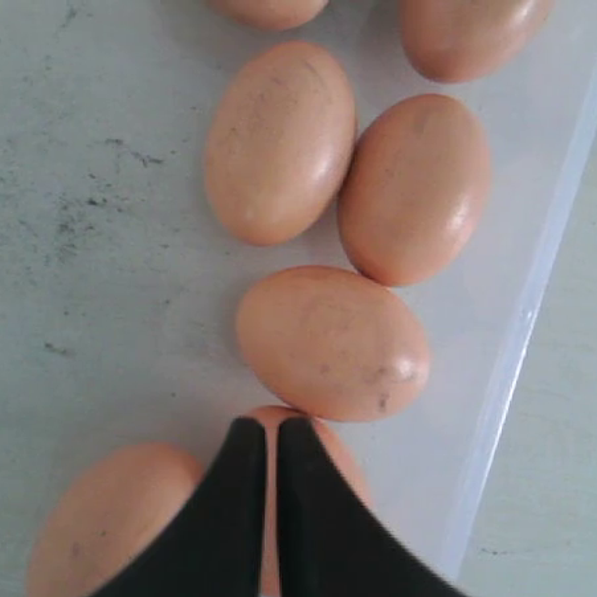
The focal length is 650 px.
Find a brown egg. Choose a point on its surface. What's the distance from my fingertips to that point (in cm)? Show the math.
Where the fingertips would meet: pixel (278, 463), depth ≈ 12.0 cm
Brown egg: pixel (285, 125), depth ≈ 17.1 cm
Forward = object depth - fingertip depth = 17.1 - 12.0 = 5.1 cm
Right of the fingertips ≈ 0.2 cm
Down from the fingertips ≈ -7.5 cm
Straight-line distance = √(forward² + right² + down²) = √(5.1² + 0.2² + (-7.5)²) = 9.1 cm
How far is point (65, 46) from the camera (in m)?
0.199
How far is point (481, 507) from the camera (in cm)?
22.8
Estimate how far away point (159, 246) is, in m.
0.205
